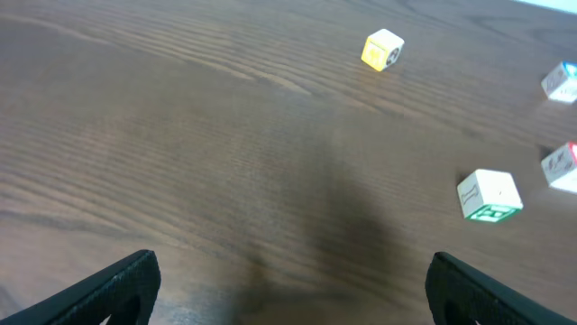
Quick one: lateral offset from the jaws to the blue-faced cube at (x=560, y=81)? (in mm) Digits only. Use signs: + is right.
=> 308
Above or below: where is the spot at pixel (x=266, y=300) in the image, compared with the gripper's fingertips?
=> below
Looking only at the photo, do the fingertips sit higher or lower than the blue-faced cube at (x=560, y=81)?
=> lower
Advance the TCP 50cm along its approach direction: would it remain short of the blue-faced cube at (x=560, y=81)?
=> no
